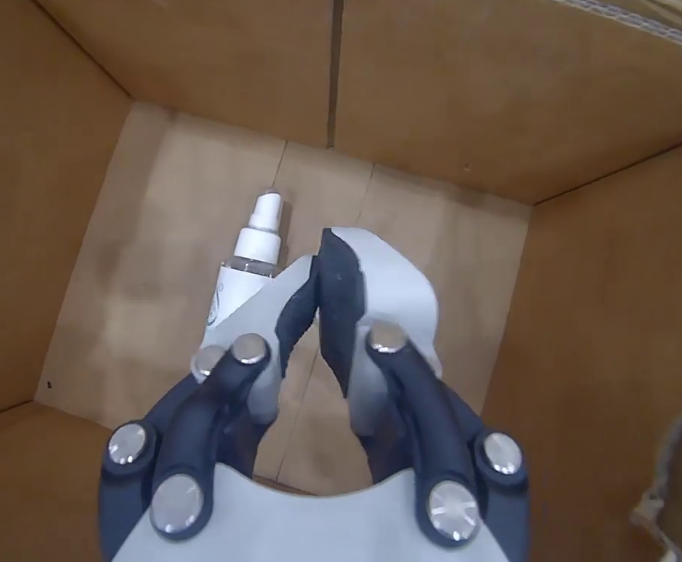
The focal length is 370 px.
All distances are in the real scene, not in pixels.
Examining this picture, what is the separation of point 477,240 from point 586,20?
0.16m

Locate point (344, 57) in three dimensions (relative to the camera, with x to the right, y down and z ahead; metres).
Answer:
(0.001, -0.091, 0.142)

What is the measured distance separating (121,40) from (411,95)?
148 millimetres

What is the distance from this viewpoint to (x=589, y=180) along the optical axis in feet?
0.61

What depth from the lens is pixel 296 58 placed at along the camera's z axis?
0.495 ft

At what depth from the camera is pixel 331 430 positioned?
0.24 m

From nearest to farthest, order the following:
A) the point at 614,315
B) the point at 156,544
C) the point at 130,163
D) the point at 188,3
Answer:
the point at 156,544 < the point at 188,3 < the point at 614,315 < the point at 130,163

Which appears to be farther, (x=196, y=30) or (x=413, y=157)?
(x=413, y=157)

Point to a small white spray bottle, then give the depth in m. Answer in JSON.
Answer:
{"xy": [248, 250], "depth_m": 0.212}

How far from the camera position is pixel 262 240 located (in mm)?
212

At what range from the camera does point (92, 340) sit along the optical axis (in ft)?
0.78

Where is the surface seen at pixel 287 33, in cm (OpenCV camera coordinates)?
(-2.2, -9.8, 13.6)

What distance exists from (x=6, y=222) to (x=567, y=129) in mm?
271

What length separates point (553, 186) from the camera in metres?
0.20

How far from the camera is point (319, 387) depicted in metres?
0.24

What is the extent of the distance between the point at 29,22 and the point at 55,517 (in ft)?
0.74

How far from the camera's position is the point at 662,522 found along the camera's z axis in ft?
0.36

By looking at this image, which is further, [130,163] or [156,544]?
[130,163]
